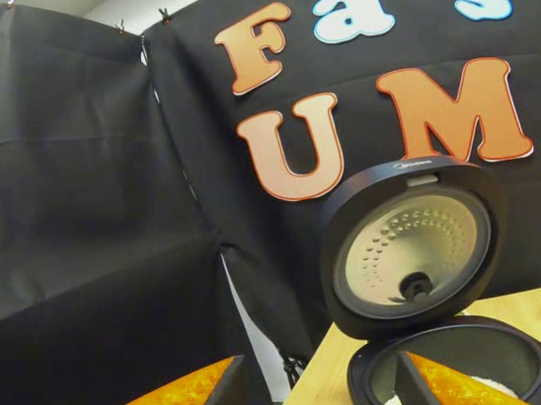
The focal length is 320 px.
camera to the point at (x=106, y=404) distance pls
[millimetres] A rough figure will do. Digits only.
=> 527
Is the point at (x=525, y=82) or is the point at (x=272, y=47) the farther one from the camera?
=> point at (x=272, y=47)
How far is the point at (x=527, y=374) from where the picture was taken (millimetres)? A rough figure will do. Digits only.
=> 194
